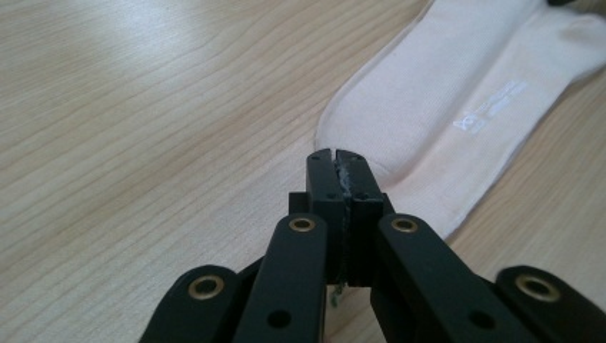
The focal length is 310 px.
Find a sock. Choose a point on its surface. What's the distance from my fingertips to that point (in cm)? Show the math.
Where the fingertips would meet: pixel (329, 192), depth ~ 11.4 cm
Sock: pixel (436, 112), depth ~ 13.0 cm
Ahead = object depth - fingertip depth = 13.0 - 11.4 = 1.6 cm
Right of the fingertips ~ 4.7 cm
Down from the fingertips ~ -3.3 cm
Distance = sqrt(ahead**2 + right**2 + down**2) = sqrt(1.6**2 + 4.7**2 + (-3.3)**2) = 6.0 cm
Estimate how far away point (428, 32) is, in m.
0.16
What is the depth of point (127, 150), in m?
0.13
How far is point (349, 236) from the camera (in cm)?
8.0
